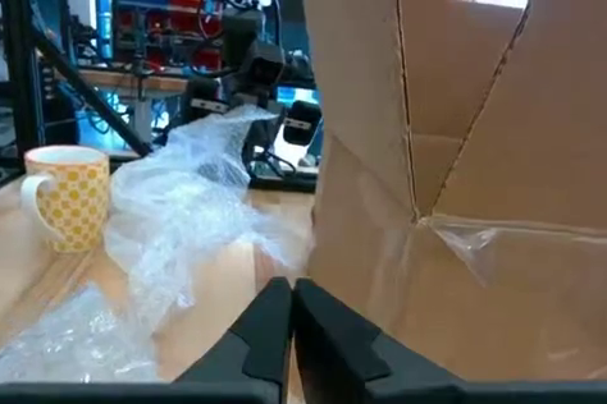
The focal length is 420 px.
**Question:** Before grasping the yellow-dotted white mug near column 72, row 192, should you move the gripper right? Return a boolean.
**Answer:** false

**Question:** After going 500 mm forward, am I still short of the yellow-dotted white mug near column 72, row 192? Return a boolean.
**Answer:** false

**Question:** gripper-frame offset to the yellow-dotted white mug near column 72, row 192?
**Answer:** left: 200 mm; down: 51 mm; forward: 300 mm

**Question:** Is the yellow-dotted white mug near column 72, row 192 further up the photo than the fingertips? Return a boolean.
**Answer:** true

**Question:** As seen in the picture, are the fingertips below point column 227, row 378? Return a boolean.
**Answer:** false

